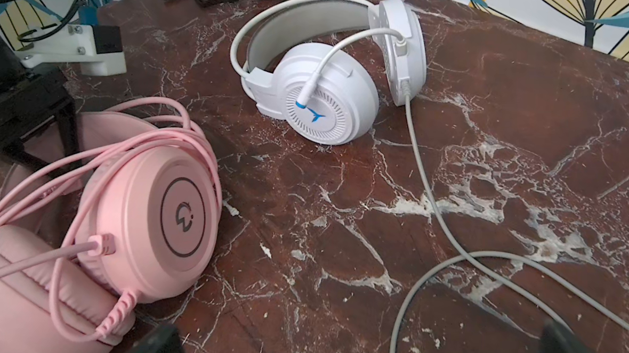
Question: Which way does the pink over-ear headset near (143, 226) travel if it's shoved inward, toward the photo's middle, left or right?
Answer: Right.

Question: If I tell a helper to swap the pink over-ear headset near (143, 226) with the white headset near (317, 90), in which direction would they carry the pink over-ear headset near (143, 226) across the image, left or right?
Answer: Right.

